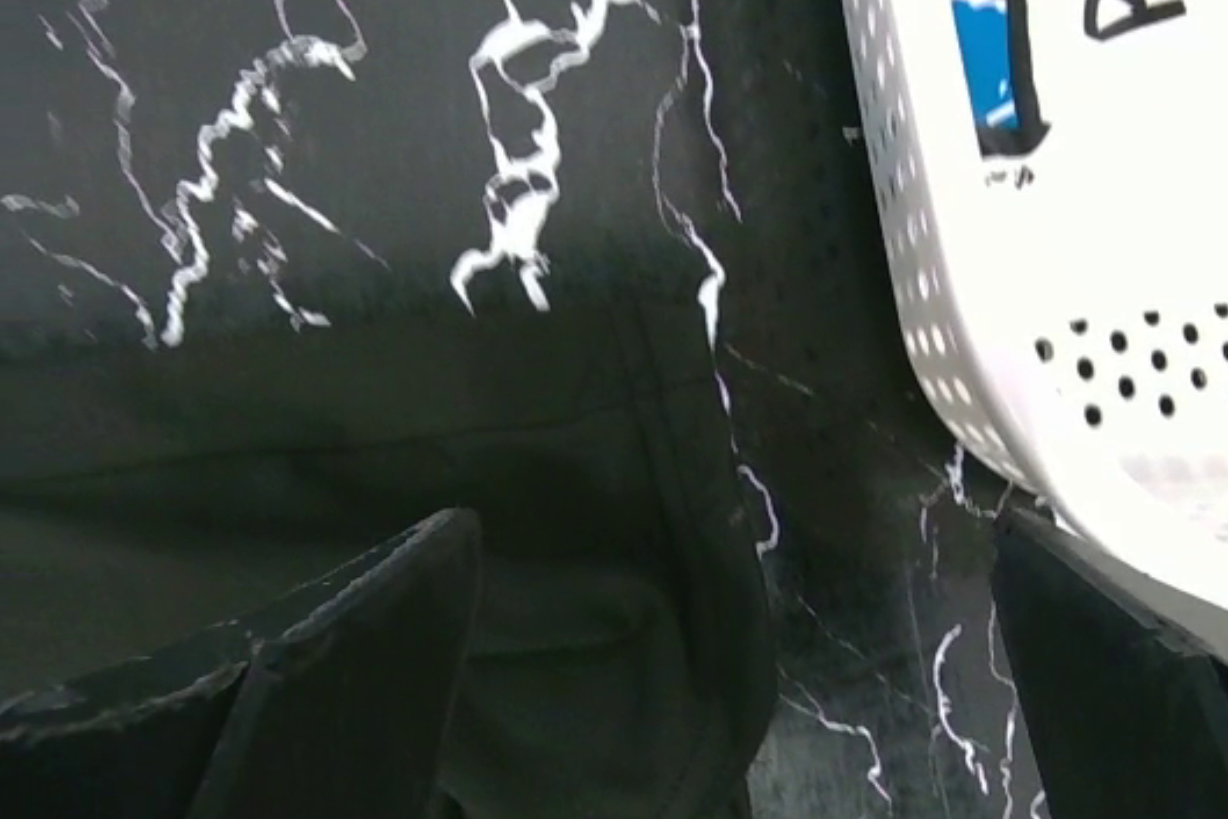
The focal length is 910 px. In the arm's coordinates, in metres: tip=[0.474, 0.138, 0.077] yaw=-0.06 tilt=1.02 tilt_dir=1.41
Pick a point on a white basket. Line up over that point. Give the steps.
White basket: pixel (1182, 295)
Going straight down, the gripper lands at: (697, 538)
Gap right in the picture ≈ 0.127 m
Gap up in the picture ≈ 0.063 m
Picture right, in the arm's axes = (cos(yaw), sin(yaw)) = (cos(-0.06), sin(-0.06)) = (0.998, -0.060)
Picture up, in the arm's axes = (-sin(yaw), cos(yaw)) = (0.060, 0.998)
Move = gap right × picture right + gap up × picture up = 0.127 × (0.998, -0.060) + 0.063 × (0.060, 0.998) = (0.131, 0.055) m
New position = tip + move = (0.474, 0.138) + (0.131, 0.055) = (0.605, 0.193) m
Length of the move = √(0.131² + 0.055²) = 0.142 m
Already lined up (within 0.02 m)? 0.142 ≥ 0.02, so no
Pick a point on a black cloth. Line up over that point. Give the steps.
Black cloth: pixel (182, 486)
Going straight down, the gripper lands at: (697, 538)
Gap right in the picture ≈ -0.108 m
Gap up in the picture ≈ 0.012 m
Picture right, in the arm's axes = (cos(yaw), sin(yaw)) = (cos(-0.06), sin(-0.06)) = (0.998, -0.060)
Picture up, in the arm's axes = (-sin(yaw), cos(yaw)) = (0.060, 0.998)
Move = gap right × picture right + gap up × picture up = -0.108 × (0.998, -0.060) + 0.012 × (0.060, 0.998) = (-0.107, 0.018) m
New position = tip + move = (0.474, 0.138) + (-0.107, 0.018) = (0.367, 0.156) m
Length of the move = √((-0.107)² + 0.018²) = 0.109 m
Already lined up (within 0.02 m)? 0.109 ≥ 0.02, so no
